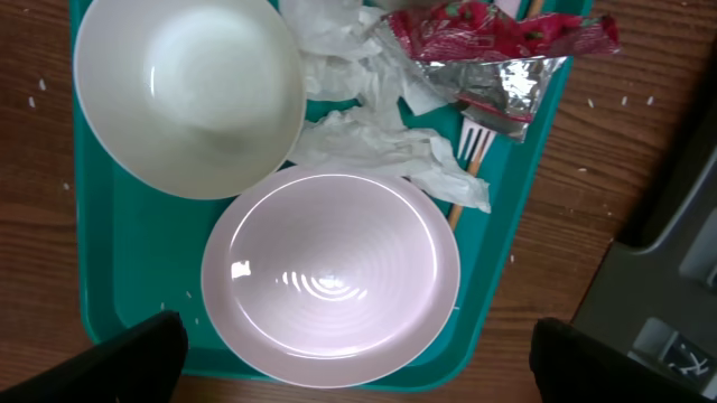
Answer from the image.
Along the gripper's forward direction, how far do the fingertips have left to the white bowl @ (191, 77)? (Unit: centimeters) Return JSON. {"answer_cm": 16.8}
How far is the white bowl @ (191, 77) laterally from where the fingertips are? (Unit: centimeters) Return JSON. Use signs: + is right. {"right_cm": -10.5}
